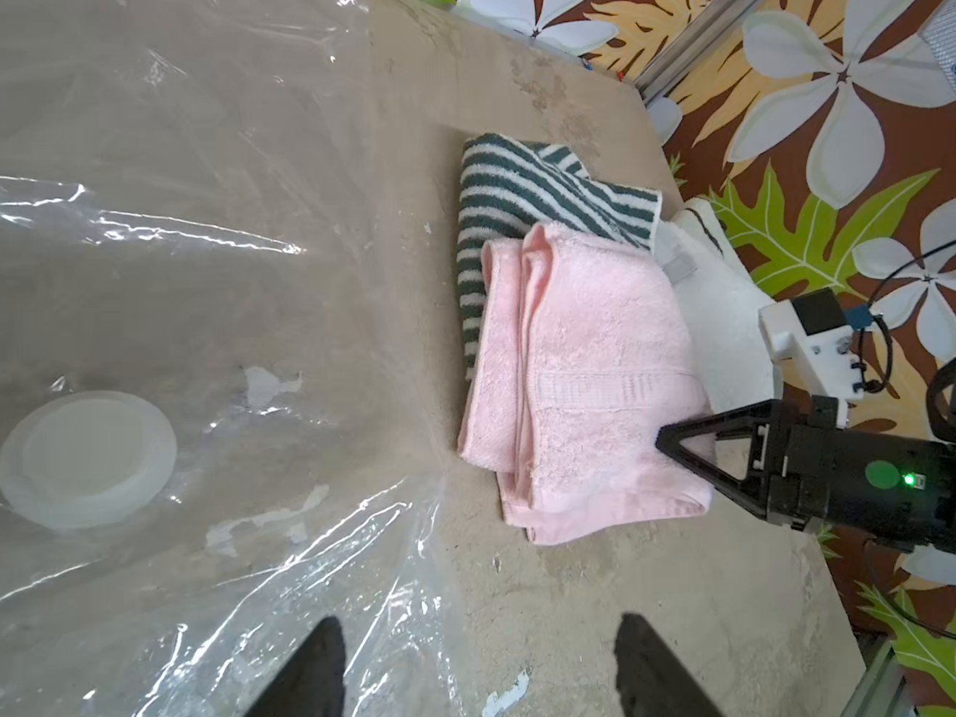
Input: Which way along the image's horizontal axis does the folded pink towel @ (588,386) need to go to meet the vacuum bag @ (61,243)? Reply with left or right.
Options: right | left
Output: left
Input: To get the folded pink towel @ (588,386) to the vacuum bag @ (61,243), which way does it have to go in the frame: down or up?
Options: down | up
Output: up
